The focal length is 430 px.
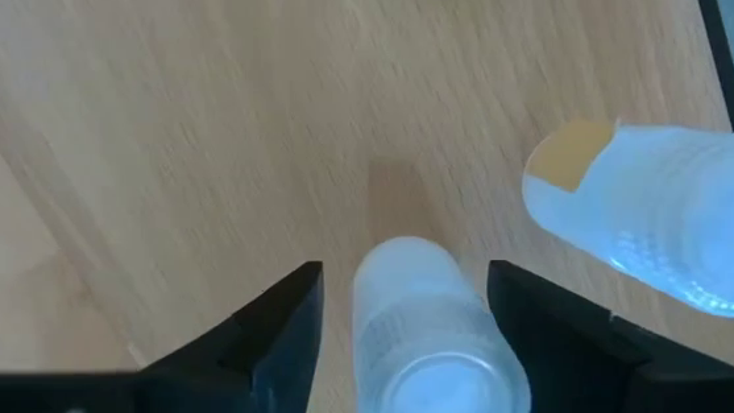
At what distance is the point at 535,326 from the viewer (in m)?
0.08

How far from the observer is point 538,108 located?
12.3 centimetres

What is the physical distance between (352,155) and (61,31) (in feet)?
0.29

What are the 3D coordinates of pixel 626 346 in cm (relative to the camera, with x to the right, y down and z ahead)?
(3.9, 2.1, 6.3)

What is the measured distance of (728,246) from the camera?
0.07 m

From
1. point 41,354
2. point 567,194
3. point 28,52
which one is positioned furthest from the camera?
point 41,354

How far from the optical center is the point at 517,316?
91 millimetres

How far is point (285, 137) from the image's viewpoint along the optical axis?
0.406 ft

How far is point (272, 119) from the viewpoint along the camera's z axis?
12.3cm

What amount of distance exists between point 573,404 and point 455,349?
2.2 cm

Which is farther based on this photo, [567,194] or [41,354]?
[41,354]

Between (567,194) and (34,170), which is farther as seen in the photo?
(34,170)

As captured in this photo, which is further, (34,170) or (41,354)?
(41,354)

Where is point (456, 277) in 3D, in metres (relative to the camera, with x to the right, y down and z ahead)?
(0.022, 0.018, 0.107)

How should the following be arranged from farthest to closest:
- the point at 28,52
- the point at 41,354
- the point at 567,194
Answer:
the point at 41,354 → the point at 28,52 → the point at 567,194

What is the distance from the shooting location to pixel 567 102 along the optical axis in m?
0.12

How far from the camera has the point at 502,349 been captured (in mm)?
79

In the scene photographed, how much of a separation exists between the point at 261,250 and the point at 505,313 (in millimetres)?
73

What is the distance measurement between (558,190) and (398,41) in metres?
0.06

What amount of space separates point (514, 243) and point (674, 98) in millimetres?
62

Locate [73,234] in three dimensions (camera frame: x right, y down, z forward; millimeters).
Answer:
(-89, 8, 129)

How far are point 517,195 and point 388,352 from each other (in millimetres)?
71

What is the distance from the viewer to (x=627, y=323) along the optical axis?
71 millimetres
